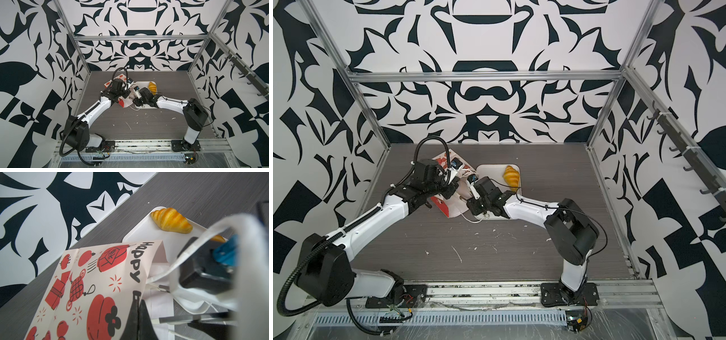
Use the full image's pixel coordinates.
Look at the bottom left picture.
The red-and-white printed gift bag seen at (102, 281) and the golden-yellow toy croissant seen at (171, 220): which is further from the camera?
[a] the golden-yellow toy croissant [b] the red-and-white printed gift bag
[a]

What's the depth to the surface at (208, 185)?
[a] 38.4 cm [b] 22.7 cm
[a]

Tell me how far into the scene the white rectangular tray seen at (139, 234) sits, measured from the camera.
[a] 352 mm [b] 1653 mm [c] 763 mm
[a]

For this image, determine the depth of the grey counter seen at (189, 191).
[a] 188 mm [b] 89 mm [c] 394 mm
[c]

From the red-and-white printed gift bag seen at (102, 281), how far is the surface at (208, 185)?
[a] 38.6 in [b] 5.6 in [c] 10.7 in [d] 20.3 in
[d]

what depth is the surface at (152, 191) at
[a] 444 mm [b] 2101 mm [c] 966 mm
[a]

